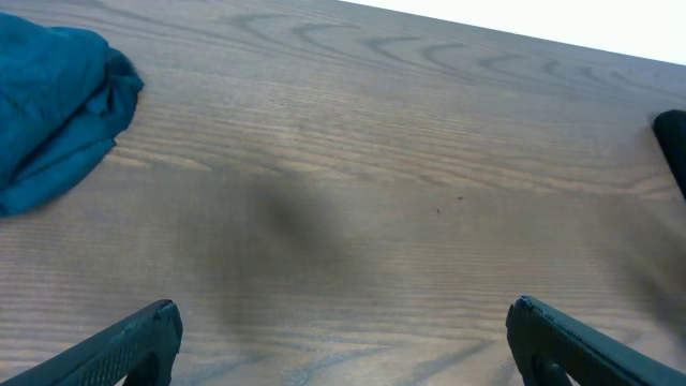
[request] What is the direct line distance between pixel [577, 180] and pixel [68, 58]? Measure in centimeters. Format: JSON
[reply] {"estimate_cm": 60.1}
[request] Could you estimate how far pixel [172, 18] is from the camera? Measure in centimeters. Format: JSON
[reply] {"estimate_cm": 46.2}
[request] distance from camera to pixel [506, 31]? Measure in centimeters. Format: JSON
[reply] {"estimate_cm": 64.1}
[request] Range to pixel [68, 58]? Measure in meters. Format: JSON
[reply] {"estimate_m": 0.286}
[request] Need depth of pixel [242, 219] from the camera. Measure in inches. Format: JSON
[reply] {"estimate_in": 13.7}
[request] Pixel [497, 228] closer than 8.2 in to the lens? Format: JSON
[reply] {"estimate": false}
